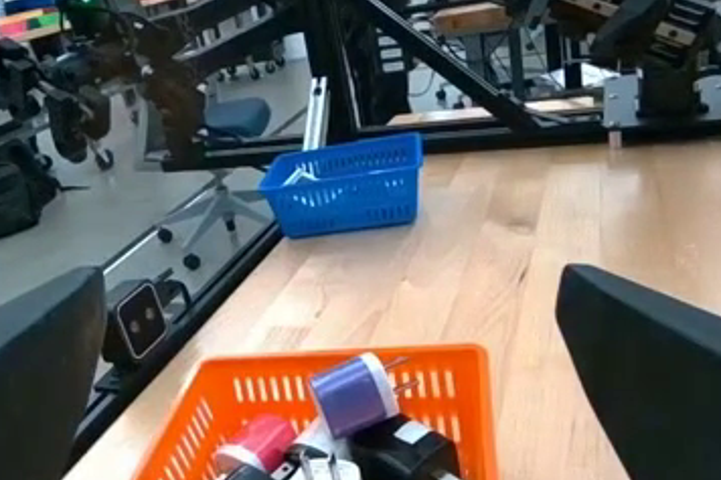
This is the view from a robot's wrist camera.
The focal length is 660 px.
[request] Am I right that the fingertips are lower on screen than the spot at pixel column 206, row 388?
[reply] No.
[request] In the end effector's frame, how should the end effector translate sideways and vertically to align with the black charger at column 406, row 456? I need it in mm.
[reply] It's 44 millimeters right and 157 millimeters down.
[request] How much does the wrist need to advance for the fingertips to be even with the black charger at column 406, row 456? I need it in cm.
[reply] That'd be 13.0 centimeters.
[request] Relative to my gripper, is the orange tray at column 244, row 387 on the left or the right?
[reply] That's left.
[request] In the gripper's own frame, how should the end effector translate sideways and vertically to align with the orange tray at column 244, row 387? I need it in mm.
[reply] Go 30 millimeters left and 167 millimeters down.
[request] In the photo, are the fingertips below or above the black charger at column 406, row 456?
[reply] In the photo, the fingertips are above the black charger at column 406, row 456.
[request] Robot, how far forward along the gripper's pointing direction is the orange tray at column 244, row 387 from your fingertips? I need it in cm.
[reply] Around 19.0 centimeters to go.
